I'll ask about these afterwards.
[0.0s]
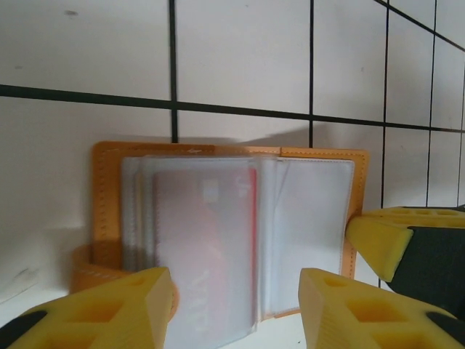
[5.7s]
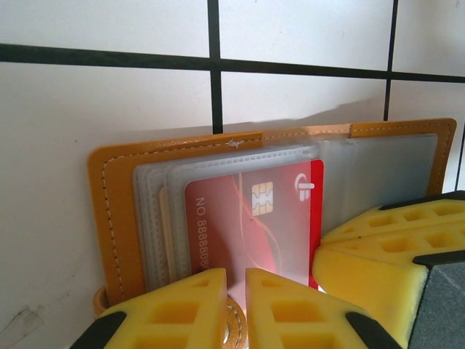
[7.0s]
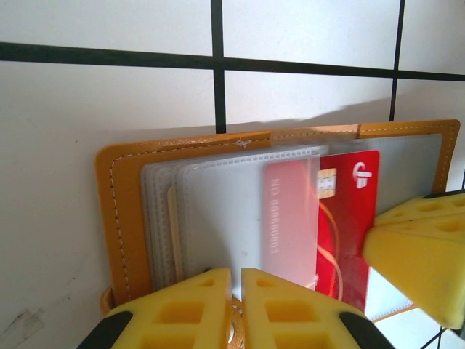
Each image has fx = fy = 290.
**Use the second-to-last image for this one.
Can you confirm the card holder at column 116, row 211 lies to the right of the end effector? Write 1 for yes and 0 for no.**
0

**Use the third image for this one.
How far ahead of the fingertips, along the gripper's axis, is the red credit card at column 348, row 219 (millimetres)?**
~26 mm

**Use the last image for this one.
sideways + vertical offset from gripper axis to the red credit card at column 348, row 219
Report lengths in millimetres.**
45 mm right and 6 mm up

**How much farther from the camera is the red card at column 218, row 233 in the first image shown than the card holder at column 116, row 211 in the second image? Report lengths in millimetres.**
58 mm

